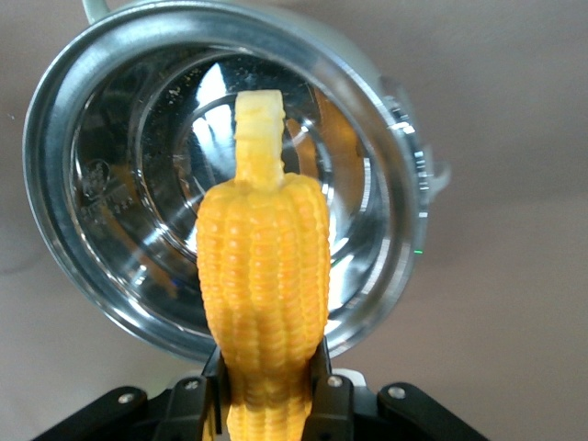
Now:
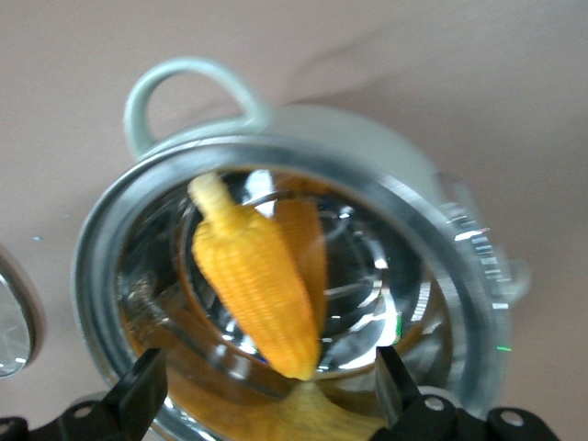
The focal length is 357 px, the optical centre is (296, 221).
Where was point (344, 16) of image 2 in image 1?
out of view
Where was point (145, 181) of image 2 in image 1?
[101, 46]
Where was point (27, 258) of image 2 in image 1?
out of view
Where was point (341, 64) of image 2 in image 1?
out of view
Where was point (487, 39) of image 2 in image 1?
out of view
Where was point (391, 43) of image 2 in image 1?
out of view
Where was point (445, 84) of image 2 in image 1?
out of view
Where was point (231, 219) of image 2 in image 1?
moved
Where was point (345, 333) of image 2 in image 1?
hidden
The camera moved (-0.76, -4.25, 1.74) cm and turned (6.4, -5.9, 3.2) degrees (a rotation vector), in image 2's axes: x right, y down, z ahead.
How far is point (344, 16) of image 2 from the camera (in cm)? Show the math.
Same point in image 1: out of view, so can't triangulate
Depth: about 24.7 cm
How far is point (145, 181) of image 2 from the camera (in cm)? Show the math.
Same point in image 1: (101, 46)
Lens distortion: small
Without the rotation = (101, 46) rotated by (-6.4, 5.9, -3.2) degrees = (146, 109)
Disparity in y = 109 - 181 = -72 px
Pixels from centre = 109 - 221 = -112 px
Depth = (focal length * move down - pixels from centre * move ahead) / disparity = (357 * (-4.25) - (-112) * 1.74) / (-72) = (-1517.25 - (-194.88)) / (-72) = -1322.37 / (-72) = 18.4 cm
